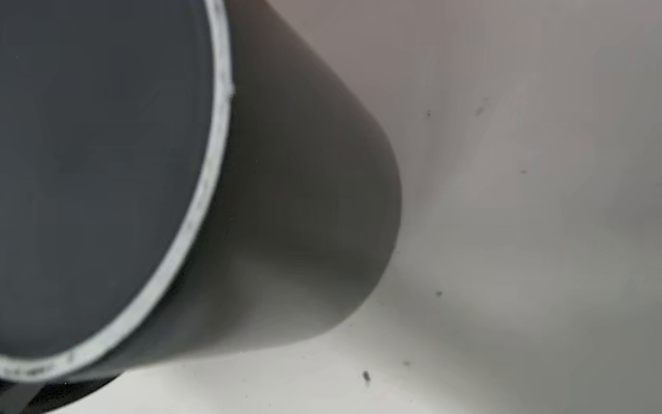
<question>What's nearer the camera in this picture, point (242, 132) or point (443, 371)?</question>
<answer>point (242, 132)</answer>
<question>Tell me which of point (68, 179) and point (570, 59) sits nearer to the lens.</question>
<answer>point (68, 179)</answer>
<question>Depth comparison between point (311, 348) and point (114, 265): which is farther?</question>
<answer>point (311, 348)</answer>
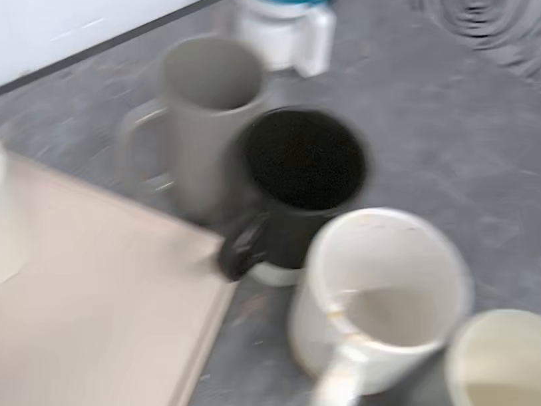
<question>What's nearer the camera in this picture, point (307, 63) or point (37, 218)?</question>
<answer>point (37, 218)</answer>
<question>Tell me which of point (185, 373) and point (495, 247) sits nearer to the lens.</question>
<answer>point (185, 373)</answer>
<question>Depth comparison between point (286, 218) and point (106, 103): which is farther?</question>
<answer>point (106, 103)</answer>
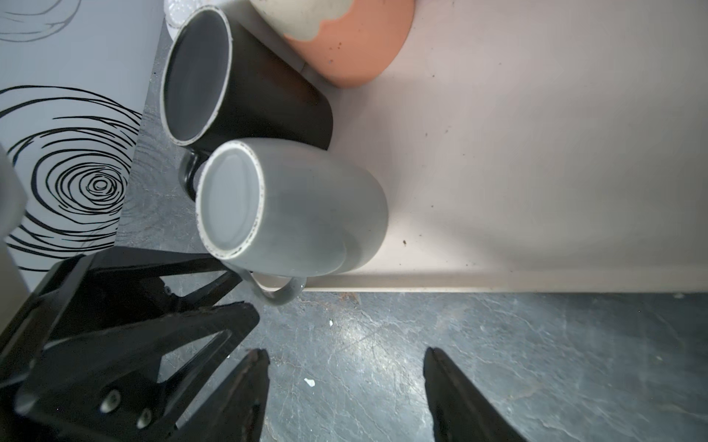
<question>What's nearer the camera in this picture, point (433, 192) or point (256, 155)?</question>
<answer>point (256, 155)</answer>
<question>Depth comparison between point (272, 249) and point (324, 132): which is farther?</question>
<answer>point (324, 132)</answer>
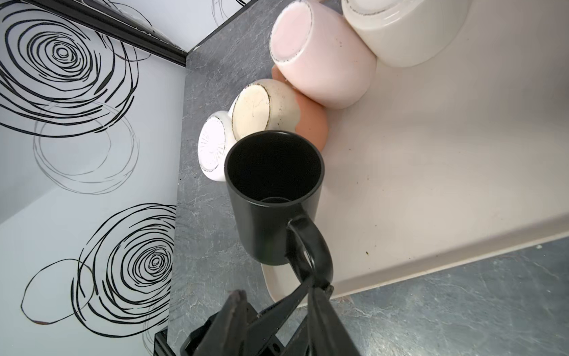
<question>What's nearer the camera in this picture, point (458, 283) or point (88, 313)?</question>
<answer>point (458, 283)</answer>
<question>Depth comparison between point (224, 340) and point (511, 323): which is farther?</question>
<answer>point (511, 323)</answer>
